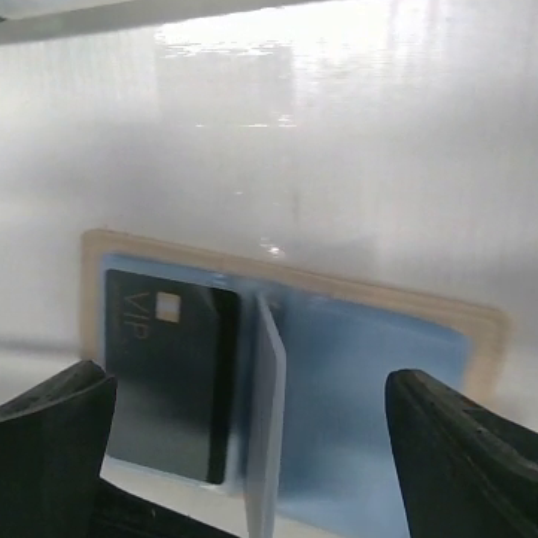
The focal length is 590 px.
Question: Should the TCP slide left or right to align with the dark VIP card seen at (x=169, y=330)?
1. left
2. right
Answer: 1

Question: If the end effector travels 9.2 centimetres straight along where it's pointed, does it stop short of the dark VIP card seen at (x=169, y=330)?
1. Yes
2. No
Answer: 2

